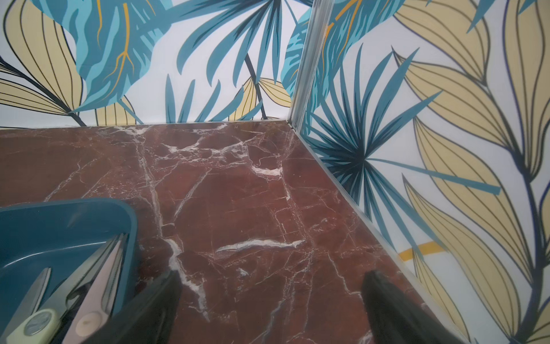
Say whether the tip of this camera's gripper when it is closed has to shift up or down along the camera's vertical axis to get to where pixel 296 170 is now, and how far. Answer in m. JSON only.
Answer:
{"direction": "up", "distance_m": 0.048}

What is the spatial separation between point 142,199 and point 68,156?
0.173 meters

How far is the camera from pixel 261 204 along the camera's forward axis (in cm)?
33.7

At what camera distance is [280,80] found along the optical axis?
1.787ft

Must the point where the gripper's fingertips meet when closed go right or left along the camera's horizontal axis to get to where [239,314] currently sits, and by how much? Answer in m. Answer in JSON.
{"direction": "left", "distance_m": 0.036}

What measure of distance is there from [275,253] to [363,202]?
0.834 feet

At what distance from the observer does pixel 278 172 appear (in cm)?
40.4

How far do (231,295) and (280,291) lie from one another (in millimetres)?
61

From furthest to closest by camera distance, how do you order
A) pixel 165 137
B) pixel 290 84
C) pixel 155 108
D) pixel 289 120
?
pixel 289 120 → pixel 290 84 → pixel 155 108 → pixel 165 137

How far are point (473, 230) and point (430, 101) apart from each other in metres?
0.176

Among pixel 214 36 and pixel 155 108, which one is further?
pixel 155 108

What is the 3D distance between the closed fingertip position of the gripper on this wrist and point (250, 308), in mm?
164

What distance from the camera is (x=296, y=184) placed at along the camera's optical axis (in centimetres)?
38.6

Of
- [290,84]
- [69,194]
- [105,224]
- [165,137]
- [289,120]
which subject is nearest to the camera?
[105,224]

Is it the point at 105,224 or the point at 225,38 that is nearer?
the point at 105,224

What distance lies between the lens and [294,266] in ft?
0.881

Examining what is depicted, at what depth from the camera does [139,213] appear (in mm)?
285

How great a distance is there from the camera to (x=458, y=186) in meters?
0.268

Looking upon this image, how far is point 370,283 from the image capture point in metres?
0.089

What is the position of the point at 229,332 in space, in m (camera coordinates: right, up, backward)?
(-0.044, -0.162, -0.205)

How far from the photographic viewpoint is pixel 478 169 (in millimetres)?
247

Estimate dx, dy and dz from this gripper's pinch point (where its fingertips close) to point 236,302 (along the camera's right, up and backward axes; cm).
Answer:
(-4.1, -9.5, -13.1)

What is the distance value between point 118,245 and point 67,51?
37.3 centimetres

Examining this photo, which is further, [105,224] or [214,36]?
[214,36]

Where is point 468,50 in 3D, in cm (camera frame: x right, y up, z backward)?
(24.9, 14.0, -24.2)

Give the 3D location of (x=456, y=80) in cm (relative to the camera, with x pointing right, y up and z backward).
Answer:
(24.7, 11.1, -25.6)

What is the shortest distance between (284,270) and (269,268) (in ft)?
0.067
